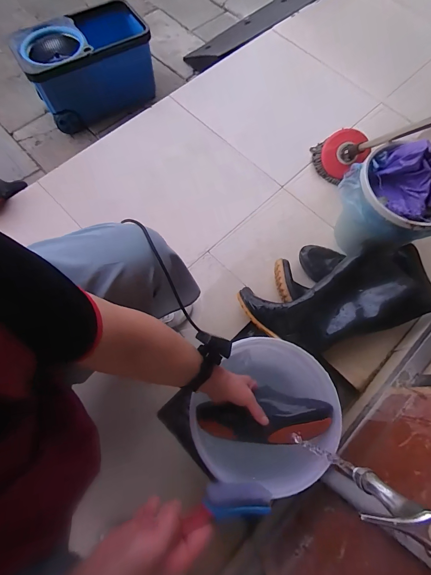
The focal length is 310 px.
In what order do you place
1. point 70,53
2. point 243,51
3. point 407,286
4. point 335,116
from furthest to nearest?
point 335,116, point 243,51, point 70,53, point 407,286

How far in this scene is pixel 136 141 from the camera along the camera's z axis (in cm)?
107.9

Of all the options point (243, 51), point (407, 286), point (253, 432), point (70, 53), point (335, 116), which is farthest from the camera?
point (335, 116)

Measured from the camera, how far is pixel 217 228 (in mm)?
1033

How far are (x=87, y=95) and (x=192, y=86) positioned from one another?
0.44 meters

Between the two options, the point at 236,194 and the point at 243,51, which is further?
the point at 243,51

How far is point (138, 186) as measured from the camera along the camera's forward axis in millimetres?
1048

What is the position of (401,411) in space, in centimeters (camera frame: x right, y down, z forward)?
(37.8, 25.2, 62.4)

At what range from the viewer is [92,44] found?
3.402ft

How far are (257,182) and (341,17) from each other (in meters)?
1.07

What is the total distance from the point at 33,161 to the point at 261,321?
0.99 meters

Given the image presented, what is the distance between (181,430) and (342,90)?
1583mm

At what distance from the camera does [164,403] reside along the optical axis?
806 millimetres

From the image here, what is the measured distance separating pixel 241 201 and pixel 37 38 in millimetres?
850

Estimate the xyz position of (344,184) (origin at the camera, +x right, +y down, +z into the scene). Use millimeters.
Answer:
(355, -282, 843)

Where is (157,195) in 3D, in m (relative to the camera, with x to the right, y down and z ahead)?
(-0.199, -0.316, 1.052)

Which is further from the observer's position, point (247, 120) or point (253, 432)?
point (247, 120)

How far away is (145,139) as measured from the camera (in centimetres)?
108.3

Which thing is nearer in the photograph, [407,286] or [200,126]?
[407,286]

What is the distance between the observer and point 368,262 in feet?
2.75

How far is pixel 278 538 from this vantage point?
61.4 centimetres

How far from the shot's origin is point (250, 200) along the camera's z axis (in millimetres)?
1065

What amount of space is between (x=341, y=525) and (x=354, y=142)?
1068mm
